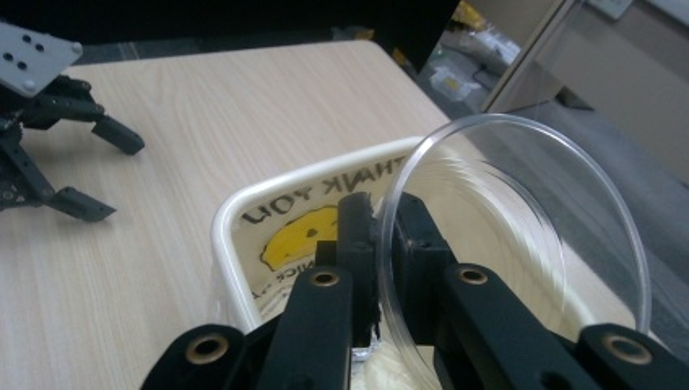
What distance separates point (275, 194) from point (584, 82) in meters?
1.528

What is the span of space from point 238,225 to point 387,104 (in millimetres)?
359

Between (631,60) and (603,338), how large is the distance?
1525mm

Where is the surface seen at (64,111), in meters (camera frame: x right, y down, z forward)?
(-0.224, -0.067, 0.281)

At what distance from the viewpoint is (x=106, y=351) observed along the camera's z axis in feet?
0.802

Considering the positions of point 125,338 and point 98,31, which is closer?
point 125,338

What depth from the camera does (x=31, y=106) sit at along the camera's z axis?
10.19 inches

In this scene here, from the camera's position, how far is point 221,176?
1.153 ft

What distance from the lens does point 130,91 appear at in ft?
1.268

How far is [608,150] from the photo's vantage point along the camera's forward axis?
5.634 feet

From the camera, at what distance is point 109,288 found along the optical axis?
268mm

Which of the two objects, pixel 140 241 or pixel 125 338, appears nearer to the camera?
pixel 125 338

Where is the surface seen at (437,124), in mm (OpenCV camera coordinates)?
(130, -98, 490)

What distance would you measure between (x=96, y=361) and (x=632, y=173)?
2.093 metres

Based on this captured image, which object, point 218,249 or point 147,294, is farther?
point 147,294

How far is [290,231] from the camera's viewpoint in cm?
22.8

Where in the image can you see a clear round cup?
(520,244)

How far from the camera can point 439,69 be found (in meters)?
1.767
